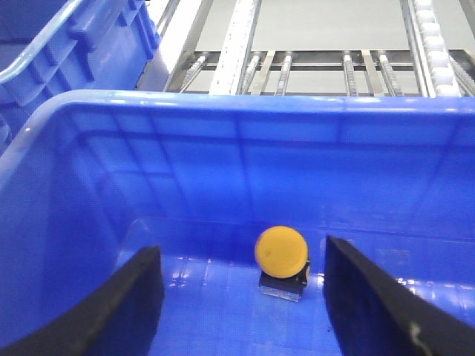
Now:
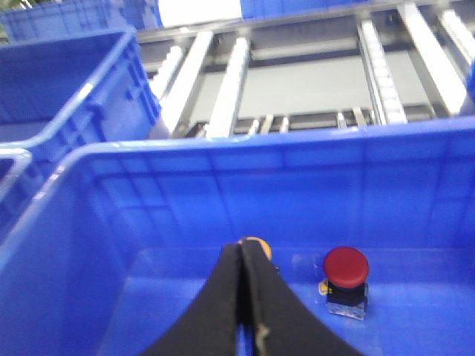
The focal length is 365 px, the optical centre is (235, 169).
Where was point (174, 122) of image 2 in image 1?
[176, 57]
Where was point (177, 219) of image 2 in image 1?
[184, 189]
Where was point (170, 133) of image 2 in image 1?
[171, 70]
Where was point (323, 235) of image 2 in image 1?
[363, 221]
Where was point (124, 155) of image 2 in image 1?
[119, 109]
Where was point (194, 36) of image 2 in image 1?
out of view
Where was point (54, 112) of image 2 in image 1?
[29, 32]
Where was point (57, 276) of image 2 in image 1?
[30, 266]
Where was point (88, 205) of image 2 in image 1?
[71, 170]
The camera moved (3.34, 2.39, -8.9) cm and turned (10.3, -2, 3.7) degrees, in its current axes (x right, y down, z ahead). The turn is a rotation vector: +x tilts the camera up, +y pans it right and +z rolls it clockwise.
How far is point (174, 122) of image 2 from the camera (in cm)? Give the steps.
Match in image 1: (176, 57)
Lens distortion: small
Without the rotation = (176, 57) rotated by (-10.3, 2, -3.7) degrees = (186, 130)
Disparity in x = 186 - 174 = 12 px
Pixels from centre = 186 - 235 = -49 px
Depth = (focal length · move right - pixels from centre · move ahead) / disparity = (365 · 3.34 - (-49) · (-8.9)) / 12 = (1219.1 - 436.1) / 12 = 783 / 12 = 65.2 cm
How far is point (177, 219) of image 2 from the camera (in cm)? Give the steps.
Match in image 1: (184, 189)
Lens distortion: small
Without the rotation = (184, 189) rotated by (-10.3, 2, -3.7) degrees = (199, 259)
Disparity in y = 259 - 219 = 40 px
Pixels from centre = 259 - 169 = 90 px
Depth = (focal length · move down - pixels from centre · move ahead) / disparity = (365 · 2.39 - 90 · (-8.9)) / 40 = (872.35 - (-801)) / 40 = 1673.35 / 40 = 41.8 cm
